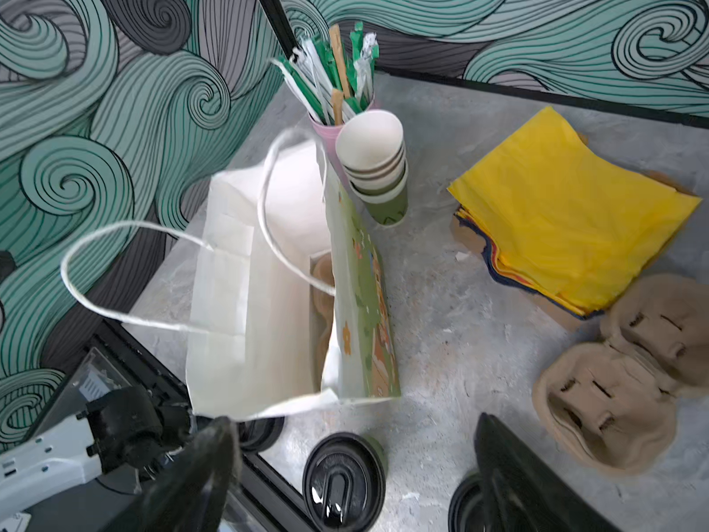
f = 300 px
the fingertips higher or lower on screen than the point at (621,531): Higher.
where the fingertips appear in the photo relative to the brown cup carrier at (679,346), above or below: Below.
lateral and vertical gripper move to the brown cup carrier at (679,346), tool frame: Right 363 millimetres / down 137 millimetres.
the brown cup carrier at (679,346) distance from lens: 330 millimetres.
